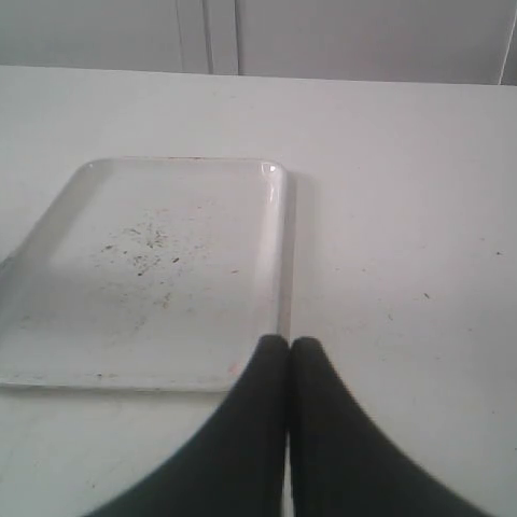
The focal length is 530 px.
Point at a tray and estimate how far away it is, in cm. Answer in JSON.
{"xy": [141, 285], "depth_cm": 37.4}
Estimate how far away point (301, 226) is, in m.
0.434
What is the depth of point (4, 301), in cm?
36.0
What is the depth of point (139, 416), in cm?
29.1
